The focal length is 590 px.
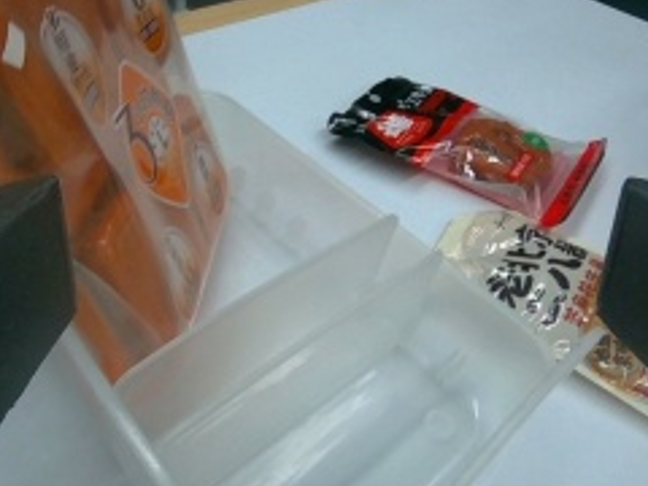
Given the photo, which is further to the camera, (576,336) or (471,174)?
(471,174)

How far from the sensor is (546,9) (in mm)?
577

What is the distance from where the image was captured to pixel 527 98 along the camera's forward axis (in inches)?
17.64

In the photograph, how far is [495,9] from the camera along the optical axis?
1.853 ft

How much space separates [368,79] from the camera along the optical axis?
0.440m

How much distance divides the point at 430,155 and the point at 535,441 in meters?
0.173

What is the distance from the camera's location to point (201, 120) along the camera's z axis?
0.890 ft

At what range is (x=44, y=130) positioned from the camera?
15.2 cm

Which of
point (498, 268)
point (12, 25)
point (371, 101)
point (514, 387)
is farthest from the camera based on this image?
point (371, 101)

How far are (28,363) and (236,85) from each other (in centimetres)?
36.3

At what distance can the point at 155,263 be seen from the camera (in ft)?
0.640

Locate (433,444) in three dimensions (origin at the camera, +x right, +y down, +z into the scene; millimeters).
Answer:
(43, 80, 239)

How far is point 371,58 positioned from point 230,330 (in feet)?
1.078

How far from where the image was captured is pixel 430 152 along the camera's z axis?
0.354 metres

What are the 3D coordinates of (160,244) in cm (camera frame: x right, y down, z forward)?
(-5.7, 0.0, 20.1)

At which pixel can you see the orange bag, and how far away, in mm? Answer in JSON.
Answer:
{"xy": [120, 149], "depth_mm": 182}

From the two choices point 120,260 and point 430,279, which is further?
point 430,279

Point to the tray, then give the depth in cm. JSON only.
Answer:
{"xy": [363, 392], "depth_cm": 25.0}

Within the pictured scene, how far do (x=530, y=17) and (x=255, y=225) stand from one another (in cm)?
39.7
